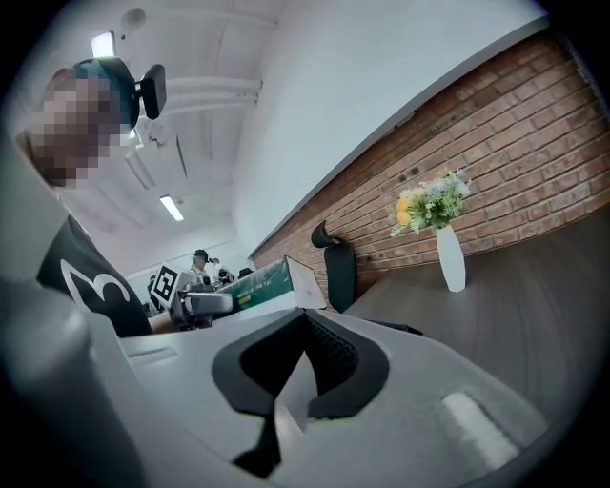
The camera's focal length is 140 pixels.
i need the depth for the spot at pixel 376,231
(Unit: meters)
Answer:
0.778 meters
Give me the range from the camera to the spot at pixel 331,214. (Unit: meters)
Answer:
1.032 meters
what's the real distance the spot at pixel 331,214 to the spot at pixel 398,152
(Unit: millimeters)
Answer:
596 millimeters
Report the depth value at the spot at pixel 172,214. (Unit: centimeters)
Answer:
260.1 centimeters
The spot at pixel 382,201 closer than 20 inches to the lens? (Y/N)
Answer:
N
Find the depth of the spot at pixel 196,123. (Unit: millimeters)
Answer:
1367 millimeters
